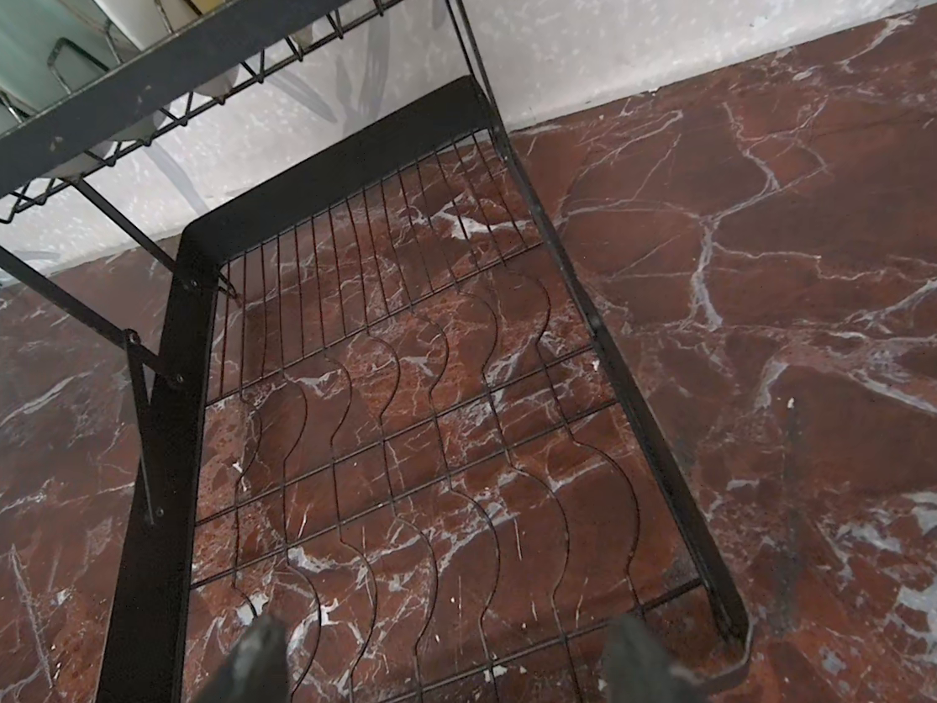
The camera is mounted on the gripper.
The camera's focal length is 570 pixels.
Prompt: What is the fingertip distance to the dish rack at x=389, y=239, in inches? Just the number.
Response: 16.4

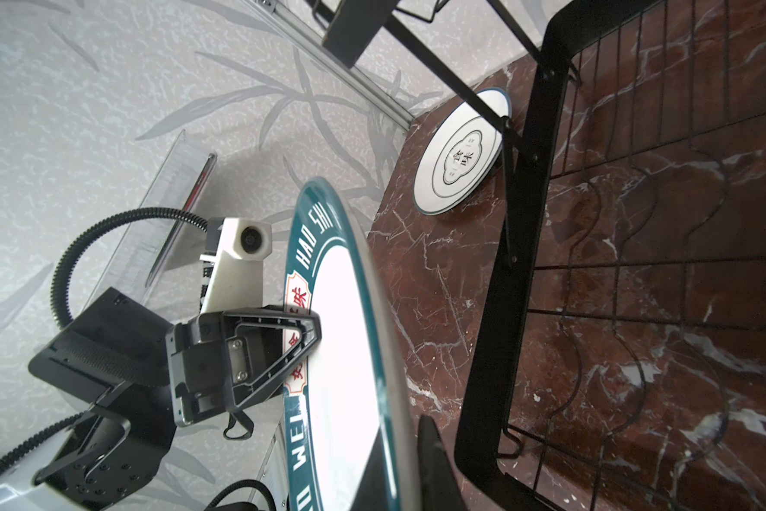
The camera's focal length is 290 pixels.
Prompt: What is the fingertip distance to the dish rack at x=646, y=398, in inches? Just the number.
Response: 7.6

